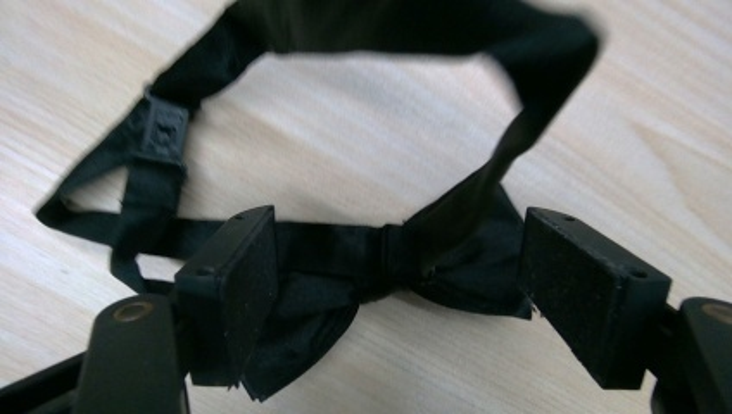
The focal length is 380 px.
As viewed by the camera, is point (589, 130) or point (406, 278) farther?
point (589, 130)

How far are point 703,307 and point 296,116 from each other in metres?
0.12

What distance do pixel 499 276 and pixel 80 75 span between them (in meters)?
0.15

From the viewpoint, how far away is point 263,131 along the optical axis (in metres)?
0.13

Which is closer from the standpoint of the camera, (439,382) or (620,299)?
(620,299)

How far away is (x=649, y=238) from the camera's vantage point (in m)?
0.14

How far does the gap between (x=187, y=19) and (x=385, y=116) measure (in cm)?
7.6

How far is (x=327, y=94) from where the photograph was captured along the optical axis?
0.13m

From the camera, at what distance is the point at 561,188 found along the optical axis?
0.451 ft

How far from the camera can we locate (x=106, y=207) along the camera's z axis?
0.11m

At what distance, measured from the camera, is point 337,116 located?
13.1 cm

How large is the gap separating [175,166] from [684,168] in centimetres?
18.5

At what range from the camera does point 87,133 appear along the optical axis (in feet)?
0.41

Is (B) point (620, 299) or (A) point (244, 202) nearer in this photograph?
(B) point (620, 299)

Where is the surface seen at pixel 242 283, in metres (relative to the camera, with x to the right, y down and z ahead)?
(-0.024, 0.015, 0.073)

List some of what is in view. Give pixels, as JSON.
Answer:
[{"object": "black bow tie", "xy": [458, 259]}]

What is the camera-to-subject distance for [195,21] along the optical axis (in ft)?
0.42

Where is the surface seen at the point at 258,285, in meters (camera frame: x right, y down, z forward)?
(-0.023, 0.017, 0.081)
